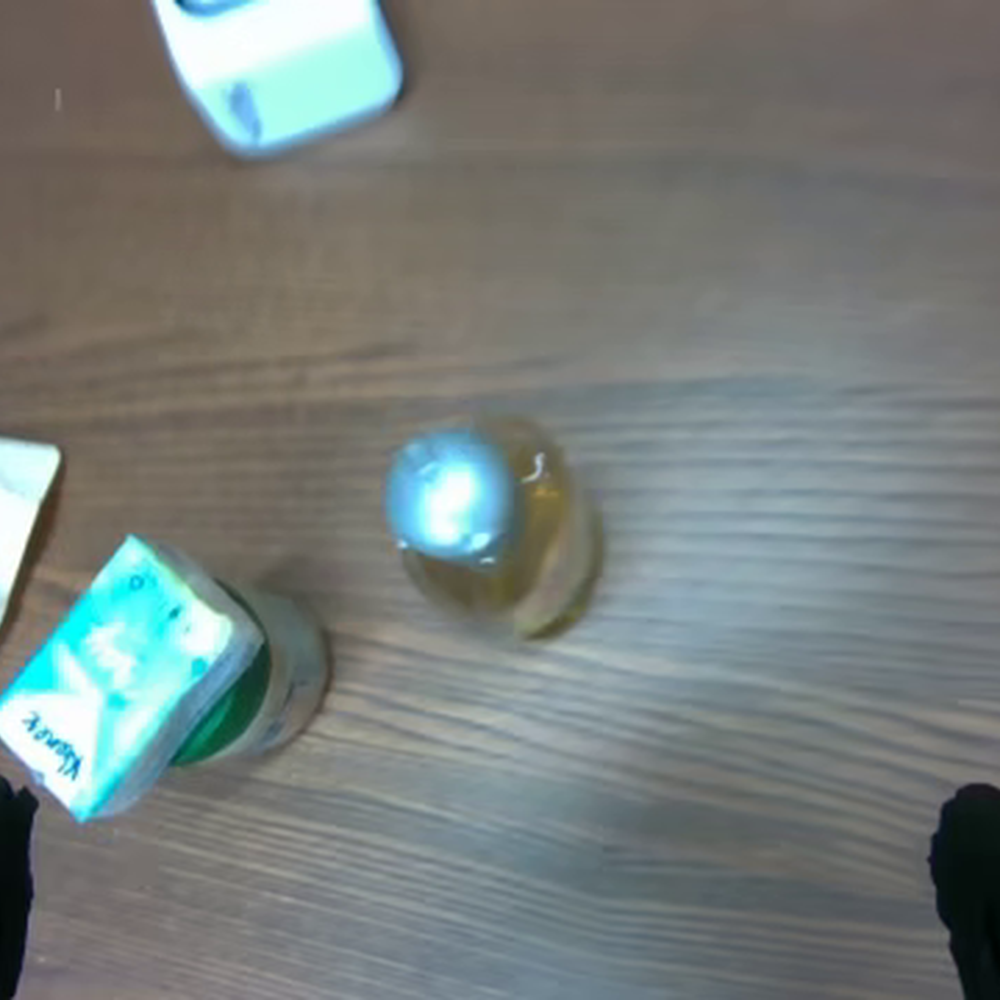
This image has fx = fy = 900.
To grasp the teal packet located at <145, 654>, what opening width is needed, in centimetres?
5.2
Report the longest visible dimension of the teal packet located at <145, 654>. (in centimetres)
7.9
